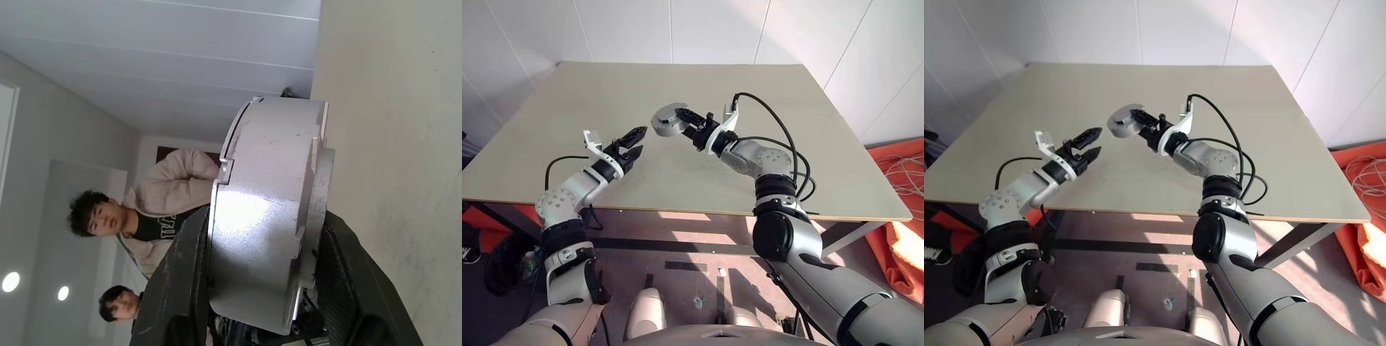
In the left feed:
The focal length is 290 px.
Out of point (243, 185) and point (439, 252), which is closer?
point (243, 185)

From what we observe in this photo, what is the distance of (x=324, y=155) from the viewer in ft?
0.29

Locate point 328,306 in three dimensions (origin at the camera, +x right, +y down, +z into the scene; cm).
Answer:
(2.7, 3.6, 7.6)

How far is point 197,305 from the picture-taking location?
0.211ft

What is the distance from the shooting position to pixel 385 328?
2.30 inches

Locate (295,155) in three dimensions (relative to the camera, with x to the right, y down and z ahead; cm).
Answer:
(1.9, -0.5, 7.9)

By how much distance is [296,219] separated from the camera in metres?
0.07

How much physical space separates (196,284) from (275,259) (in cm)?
2.3

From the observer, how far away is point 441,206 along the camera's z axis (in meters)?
0.22

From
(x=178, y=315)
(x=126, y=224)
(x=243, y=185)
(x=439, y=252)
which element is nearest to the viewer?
(x=178, y=315)

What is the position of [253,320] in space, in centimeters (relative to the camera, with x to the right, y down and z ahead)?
(0.8, 4.5, 8.4)

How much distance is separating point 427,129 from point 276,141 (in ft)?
0.75

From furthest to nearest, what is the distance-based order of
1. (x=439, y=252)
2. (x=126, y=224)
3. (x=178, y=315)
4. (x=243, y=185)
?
1. (x=126, y=224)
2. (x=439, y=252)
3. (x=243, y=185)
4. (x=178, y=315)

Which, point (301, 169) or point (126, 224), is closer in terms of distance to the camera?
point (301, 169)

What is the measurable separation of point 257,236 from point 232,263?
0.01 meters

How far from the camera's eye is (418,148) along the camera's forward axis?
256 mm

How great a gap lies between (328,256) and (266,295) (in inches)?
0.79

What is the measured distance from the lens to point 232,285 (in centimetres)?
8.1

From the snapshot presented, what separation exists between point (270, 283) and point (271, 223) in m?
0.02

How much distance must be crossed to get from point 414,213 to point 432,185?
1.27 inches

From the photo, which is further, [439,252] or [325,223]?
[439,252]

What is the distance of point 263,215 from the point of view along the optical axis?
76 mm

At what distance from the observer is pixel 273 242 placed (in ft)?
0.25
